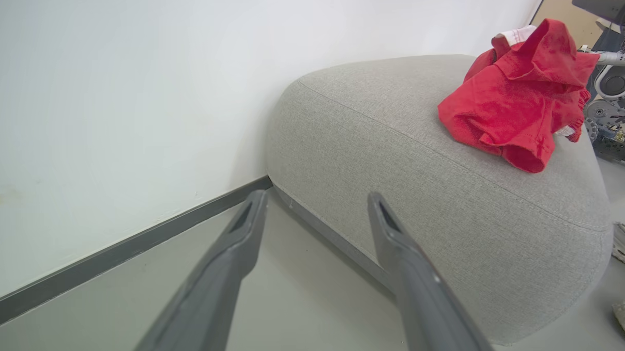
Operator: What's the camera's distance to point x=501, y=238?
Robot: 11.5 in
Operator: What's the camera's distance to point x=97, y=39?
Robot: 12.1 in
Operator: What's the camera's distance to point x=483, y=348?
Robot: 2.2 in
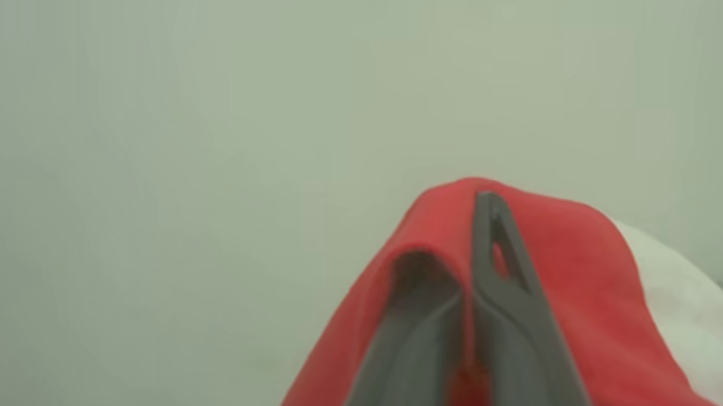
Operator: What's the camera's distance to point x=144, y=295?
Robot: 28.5 in
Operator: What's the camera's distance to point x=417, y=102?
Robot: 21.7 in
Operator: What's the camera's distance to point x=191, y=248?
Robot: 26.9 in
